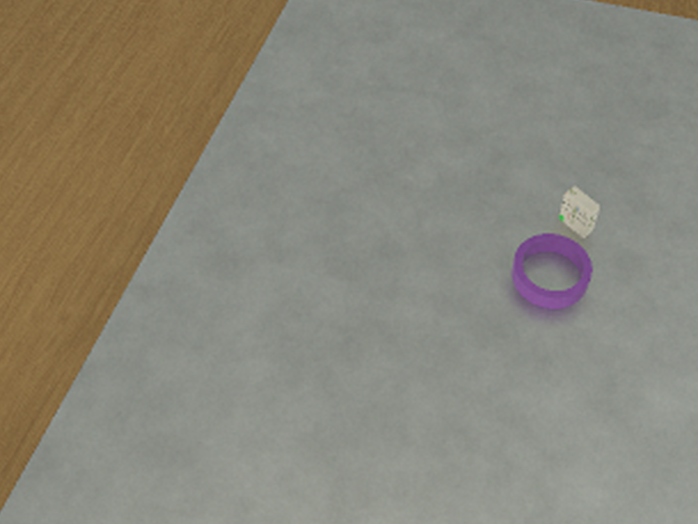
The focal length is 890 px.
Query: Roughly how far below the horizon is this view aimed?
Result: roughly 56 deg
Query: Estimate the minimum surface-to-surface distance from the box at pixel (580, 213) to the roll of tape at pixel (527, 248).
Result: roughly 0.027 meters
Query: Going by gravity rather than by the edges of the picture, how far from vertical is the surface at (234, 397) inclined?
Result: roughly 90 deg
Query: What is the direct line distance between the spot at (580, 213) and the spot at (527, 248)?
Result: roughly 0.083 meters
